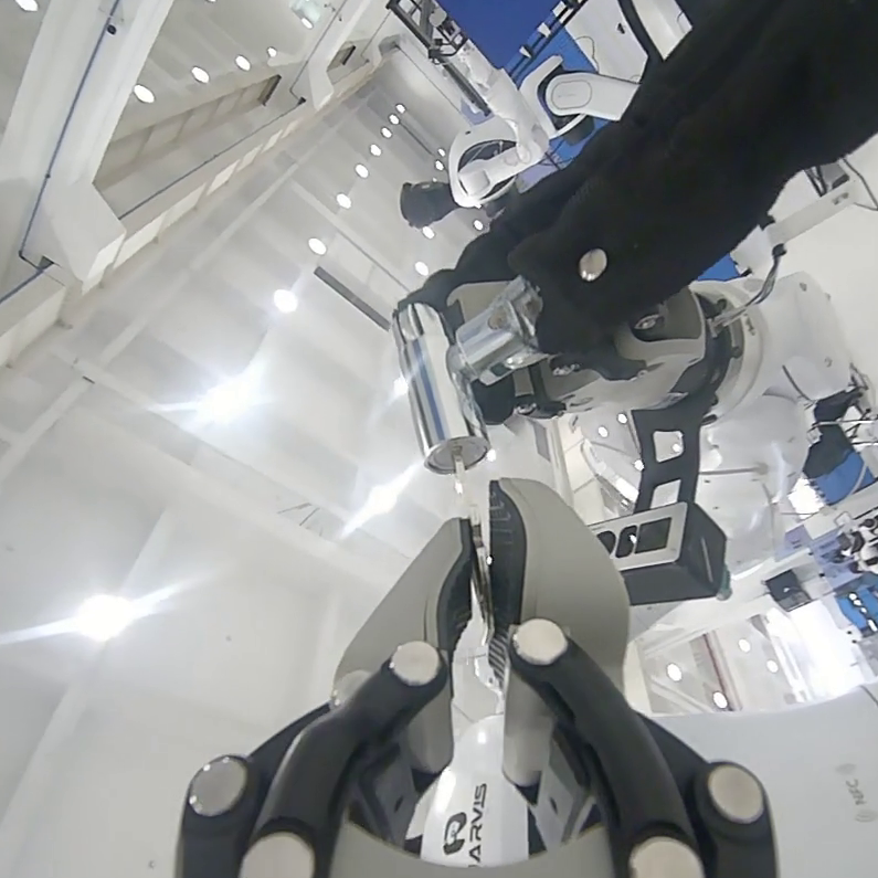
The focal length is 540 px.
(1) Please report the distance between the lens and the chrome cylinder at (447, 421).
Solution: Approx. 14.6 cm
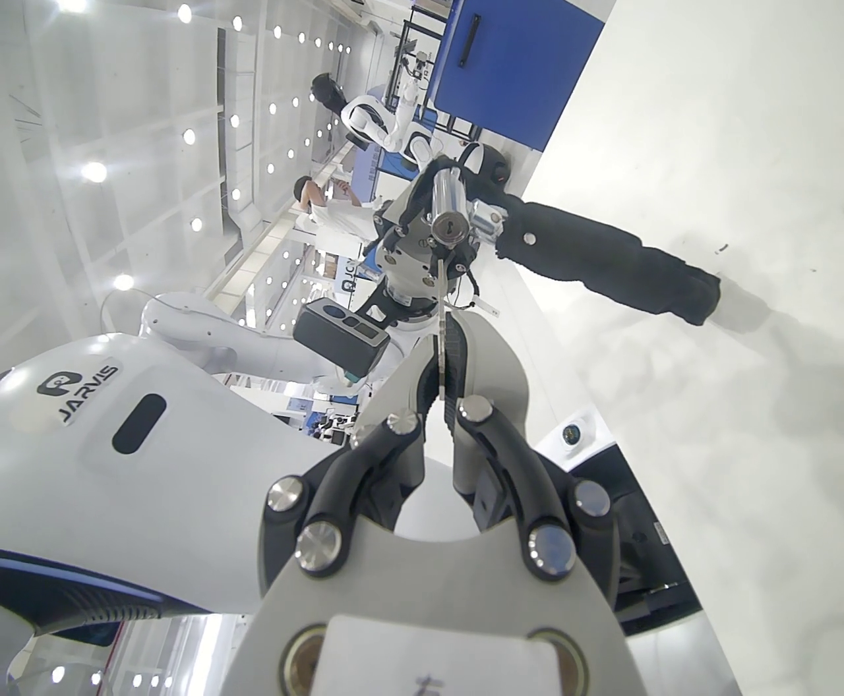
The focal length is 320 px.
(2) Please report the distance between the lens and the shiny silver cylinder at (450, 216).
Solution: Approx. 16.6 cm
